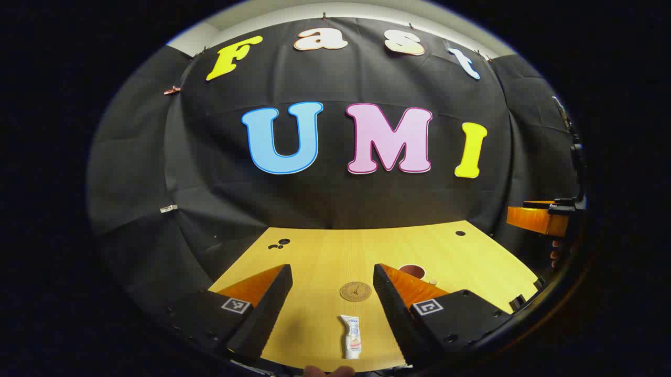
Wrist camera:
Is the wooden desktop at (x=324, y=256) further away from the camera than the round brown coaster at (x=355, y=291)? yes
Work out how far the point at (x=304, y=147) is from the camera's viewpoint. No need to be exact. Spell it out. sixty-two centimetres
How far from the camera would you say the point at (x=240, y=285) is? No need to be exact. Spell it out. nine centimetres
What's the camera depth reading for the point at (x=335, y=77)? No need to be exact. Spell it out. fifty-one centimetres
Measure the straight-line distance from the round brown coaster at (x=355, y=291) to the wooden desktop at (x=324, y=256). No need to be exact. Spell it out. twenty-two centimetres
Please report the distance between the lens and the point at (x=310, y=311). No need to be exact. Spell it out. thirty-four centimetres
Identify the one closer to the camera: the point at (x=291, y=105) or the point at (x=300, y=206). the point at (x=291, y=105)
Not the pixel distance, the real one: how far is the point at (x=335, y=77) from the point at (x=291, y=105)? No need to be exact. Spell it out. twenty-two centimetres
